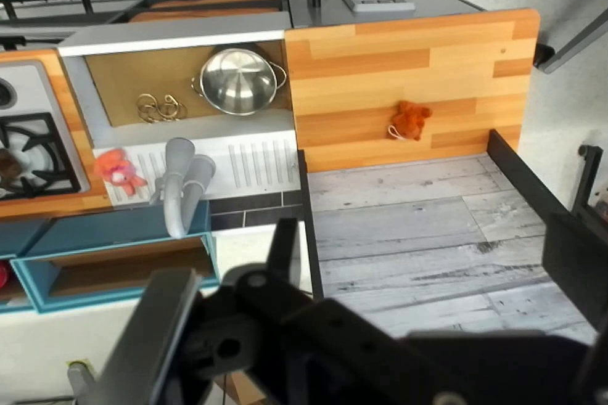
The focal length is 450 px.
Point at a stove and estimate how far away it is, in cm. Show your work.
Position in the image: (12, 128)
Edges: (8, 64), (22, 198)
Size in pixels = sqrt((22 - 8)^2 + (198 - 64)^2) = 135 px
Physical size: about 21.2 cm
Distance from the camera = focal length * physical size / size in pixels = 450 * 21.2 / 135 = 70.7 cm
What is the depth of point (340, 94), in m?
0.72
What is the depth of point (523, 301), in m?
0.51
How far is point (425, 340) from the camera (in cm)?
9.3
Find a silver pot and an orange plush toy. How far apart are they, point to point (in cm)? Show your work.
Silver pot: pixel (236, 83), depth: about 73.3 cm
Orange plush toy: pixel (406, 126), depth: about 74.4 cm
Offset across the image: about 28.6 cm
Depth offset = 74.4 - 73.3 = 1.1 cm
Distance = sqrt(offset across the image^2 + depth offset^2) = sqrt(28.6^2 + 1.1^2) = 28.6 cm
